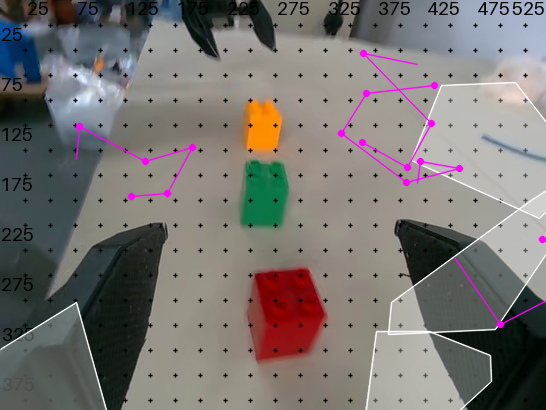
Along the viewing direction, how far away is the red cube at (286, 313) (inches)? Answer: 6.2
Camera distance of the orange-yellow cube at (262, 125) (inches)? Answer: 12.5
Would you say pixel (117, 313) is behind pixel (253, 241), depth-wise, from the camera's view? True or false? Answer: False
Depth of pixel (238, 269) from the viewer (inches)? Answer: 8.7
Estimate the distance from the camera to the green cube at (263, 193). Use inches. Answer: 9.2
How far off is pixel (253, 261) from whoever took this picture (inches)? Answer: 9.0
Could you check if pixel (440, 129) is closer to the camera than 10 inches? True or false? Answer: False
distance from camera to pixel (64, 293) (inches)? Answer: 2.4
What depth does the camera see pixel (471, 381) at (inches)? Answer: 2.7
